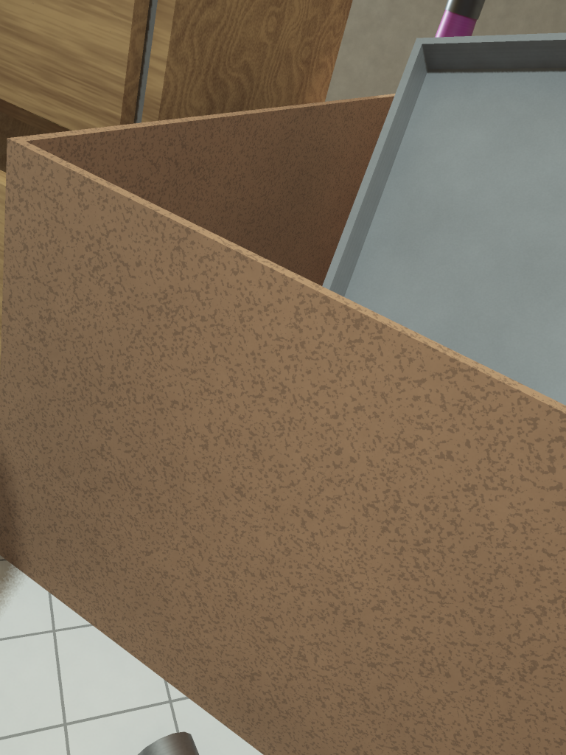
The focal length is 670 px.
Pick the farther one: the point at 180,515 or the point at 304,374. The point at 180,515 is further away.
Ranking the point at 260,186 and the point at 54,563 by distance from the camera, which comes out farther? The point at 260,186, I'd say.
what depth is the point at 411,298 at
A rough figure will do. Roughly 293 millimeters from the viewpoint.
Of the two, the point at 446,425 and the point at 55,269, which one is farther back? The point at 55,269.
